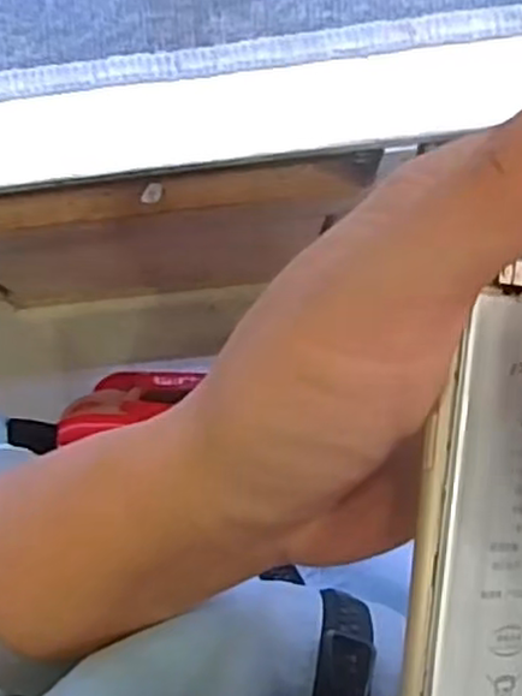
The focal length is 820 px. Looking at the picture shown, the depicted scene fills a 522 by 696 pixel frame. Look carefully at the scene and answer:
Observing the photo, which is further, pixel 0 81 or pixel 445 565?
pixel 0 81

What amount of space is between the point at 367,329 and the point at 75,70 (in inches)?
13.19

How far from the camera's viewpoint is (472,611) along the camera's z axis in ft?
0.492

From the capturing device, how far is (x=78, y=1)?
16.86 inches

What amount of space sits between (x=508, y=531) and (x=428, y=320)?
4.8 centimetres

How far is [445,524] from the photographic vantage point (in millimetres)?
147

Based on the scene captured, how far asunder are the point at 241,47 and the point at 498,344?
0.311 m

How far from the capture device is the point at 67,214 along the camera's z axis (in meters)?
0.489

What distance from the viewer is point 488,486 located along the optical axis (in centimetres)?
15.2

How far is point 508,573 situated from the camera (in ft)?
0.506

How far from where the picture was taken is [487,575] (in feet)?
0.498

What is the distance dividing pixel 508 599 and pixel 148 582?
0.078 m

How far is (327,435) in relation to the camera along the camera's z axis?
0.471 feet

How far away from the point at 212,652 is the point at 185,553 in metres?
0.039

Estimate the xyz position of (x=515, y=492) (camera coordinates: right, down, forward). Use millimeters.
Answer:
(48, 28, 155)

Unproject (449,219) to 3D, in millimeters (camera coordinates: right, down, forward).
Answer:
(28, -18, 130)

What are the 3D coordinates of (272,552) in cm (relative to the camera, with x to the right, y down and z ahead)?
(0.3, 4.5, 17.4)

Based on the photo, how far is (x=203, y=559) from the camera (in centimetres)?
17.3

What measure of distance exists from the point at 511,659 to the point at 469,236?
8.3 centimetres
